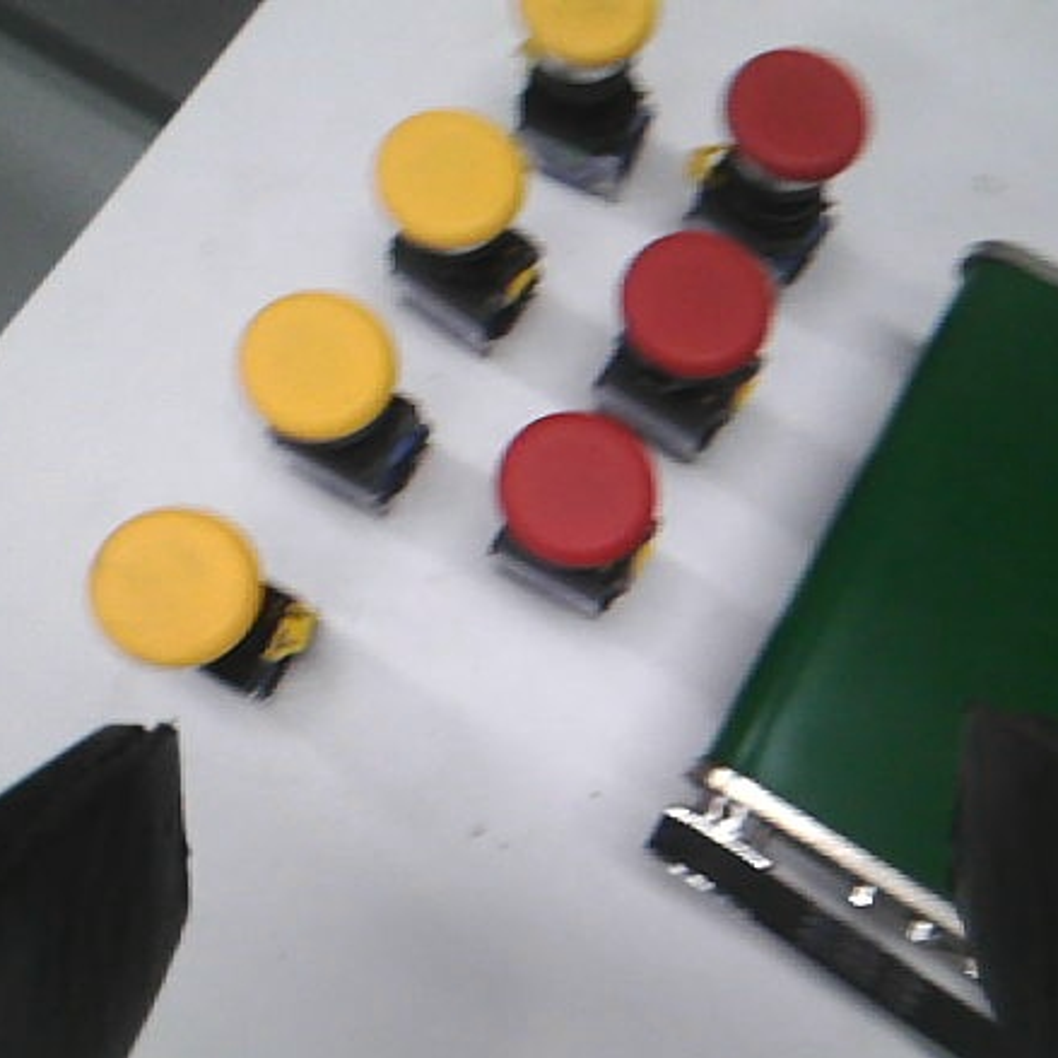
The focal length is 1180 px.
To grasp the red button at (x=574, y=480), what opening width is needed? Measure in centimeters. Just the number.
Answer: 3.6
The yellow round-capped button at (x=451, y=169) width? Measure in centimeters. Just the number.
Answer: 3.7
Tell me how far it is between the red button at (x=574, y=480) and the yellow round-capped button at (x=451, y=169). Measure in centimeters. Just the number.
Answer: 8.5
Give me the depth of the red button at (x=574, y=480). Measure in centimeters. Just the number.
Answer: 27.3
